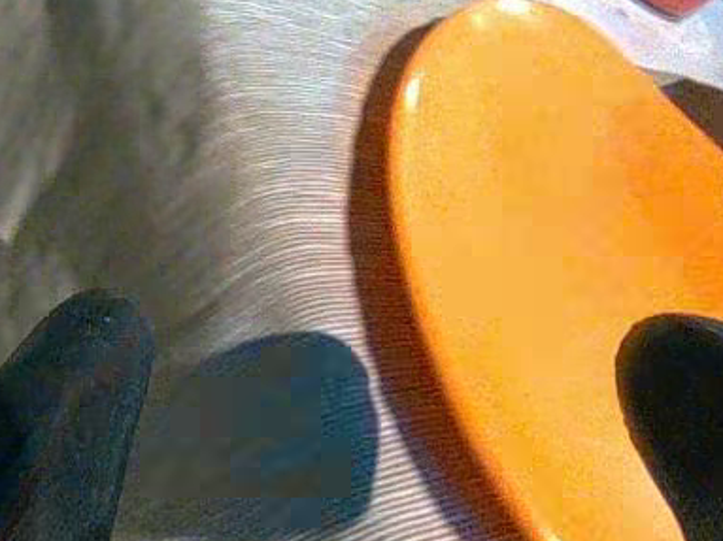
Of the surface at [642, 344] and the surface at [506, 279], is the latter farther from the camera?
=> yep
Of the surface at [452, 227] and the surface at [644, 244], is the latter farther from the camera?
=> yep
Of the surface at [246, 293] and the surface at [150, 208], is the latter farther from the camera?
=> yep
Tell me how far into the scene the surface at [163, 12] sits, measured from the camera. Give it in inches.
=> roughly 8.4 in
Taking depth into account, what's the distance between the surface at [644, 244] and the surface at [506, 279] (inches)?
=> roughly 3.2 in
